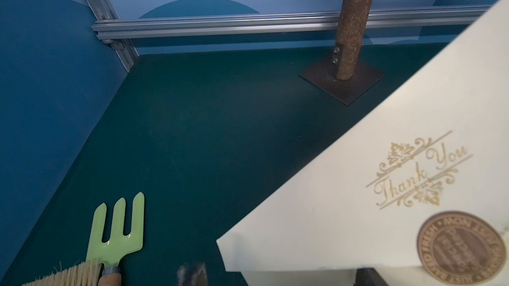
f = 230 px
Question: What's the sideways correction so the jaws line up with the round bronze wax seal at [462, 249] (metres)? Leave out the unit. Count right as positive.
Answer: +0.059

